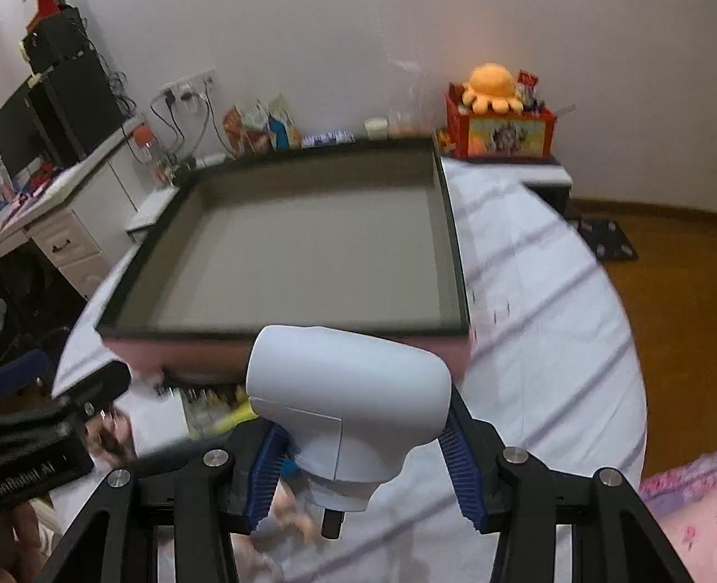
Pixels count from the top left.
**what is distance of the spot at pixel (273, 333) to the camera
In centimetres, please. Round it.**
Close to 9 centimetres.

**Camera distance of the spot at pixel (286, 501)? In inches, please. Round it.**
The camera is 6 inches from the spot at pixel (286, 501).

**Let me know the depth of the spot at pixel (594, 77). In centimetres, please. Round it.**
I'd say 85 centimetres.

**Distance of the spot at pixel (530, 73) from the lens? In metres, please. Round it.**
The depth is 0.90 metres.

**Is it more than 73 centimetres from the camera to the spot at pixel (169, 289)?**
No.

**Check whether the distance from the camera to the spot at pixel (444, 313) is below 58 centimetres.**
Yes.

